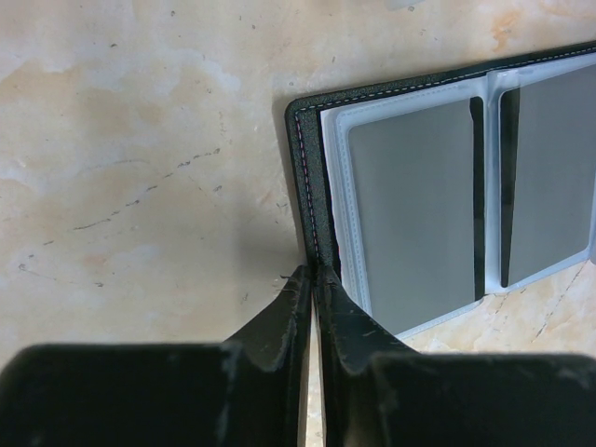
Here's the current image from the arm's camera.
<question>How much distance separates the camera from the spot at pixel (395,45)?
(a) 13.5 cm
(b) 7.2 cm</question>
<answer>(a) 13.5 cm</answer>
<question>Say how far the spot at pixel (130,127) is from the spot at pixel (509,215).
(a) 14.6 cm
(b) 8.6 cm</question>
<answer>(a) 14.6 cm</answer>
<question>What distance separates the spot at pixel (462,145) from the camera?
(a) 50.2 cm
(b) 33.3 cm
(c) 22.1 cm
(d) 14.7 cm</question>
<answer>(d) 14.7 cm</answer>
